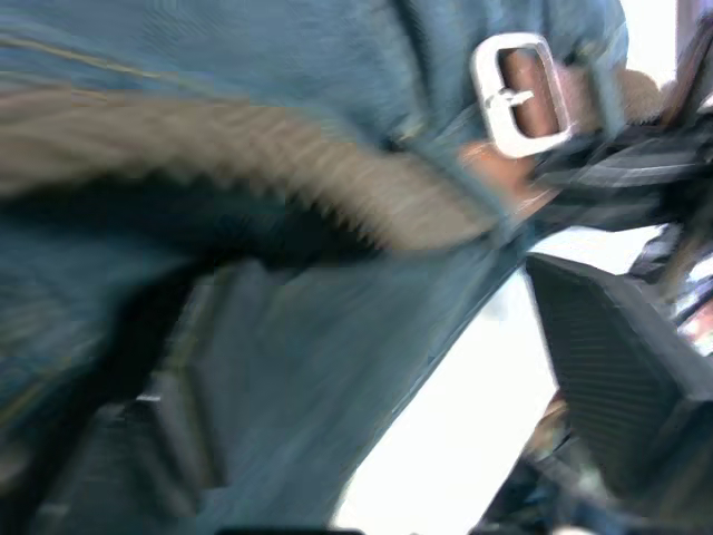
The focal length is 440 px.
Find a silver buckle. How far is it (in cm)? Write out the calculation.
Pixel: (498, 99)
Opposite edges: (502, 33), (538, 153)
Apparent size = sqrt((538 - 502)^2 + (153 - 33)^2) = 125 px
Physical size: about 4.4 cm
Depth = focal length * physical size / apparent size = 440 * 4.4 / 125 = 15.5 cm
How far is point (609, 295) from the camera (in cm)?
7.2
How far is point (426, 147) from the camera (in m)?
0.134
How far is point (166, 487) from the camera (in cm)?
6.3
